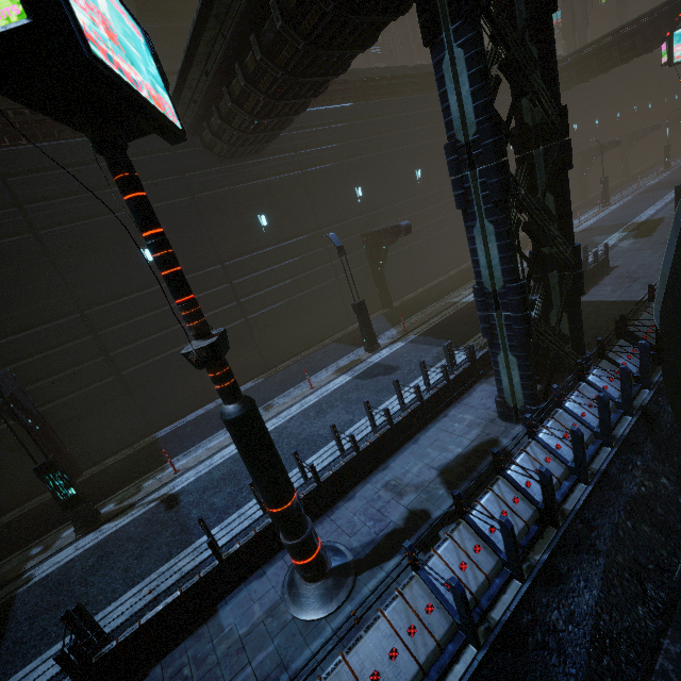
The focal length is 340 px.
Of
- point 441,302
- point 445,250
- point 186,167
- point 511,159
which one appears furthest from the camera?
point 511,159

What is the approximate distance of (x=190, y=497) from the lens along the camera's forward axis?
10094 millimetres

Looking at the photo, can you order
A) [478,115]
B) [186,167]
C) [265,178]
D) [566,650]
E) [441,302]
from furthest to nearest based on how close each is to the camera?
[441,302] → [265,178] → [186,167] → [478,115] → [566,650]

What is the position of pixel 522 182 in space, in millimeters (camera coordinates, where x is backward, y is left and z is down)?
(-8164, -4375, -3789)

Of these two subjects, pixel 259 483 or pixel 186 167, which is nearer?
pixel 259 483

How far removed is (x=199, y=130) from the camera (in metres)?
14.5

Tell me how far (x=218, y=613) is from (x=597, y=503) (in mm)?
7412

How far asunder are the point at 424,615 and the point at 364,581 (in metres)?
1.53

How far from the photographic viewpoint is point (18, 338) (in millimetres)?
12500

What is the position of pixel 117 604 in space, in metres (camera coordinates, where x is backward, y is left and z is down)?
(-7.38, 4.83, 5.73)

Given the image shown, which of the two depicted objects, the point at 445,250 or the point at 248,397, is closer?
the point at 248,397

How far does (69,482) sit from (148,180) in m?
11.9

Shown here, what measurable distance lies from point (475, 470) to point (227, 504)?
6504 mm

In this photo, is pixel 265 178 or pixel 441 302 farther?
pixel 441 302

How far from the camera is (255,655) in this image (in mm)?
5570

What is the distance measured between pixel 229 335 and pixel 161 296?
11.4 ft

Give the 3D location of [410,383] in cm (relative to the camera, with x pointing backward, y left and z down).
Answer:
(-1217, -249, 154)

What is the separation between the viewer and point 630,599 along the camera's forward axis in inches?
214

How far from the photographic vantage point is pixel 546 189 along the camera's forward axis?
7395 millimetres

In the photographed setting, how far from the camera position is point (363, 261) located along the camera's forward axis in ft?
69.1

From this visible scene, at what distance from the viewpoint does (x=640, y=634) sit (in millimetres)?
5098

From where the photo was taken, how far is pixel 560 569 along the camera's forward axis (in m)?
5.58

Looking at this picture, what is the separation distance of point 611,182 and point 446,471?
50.4 m
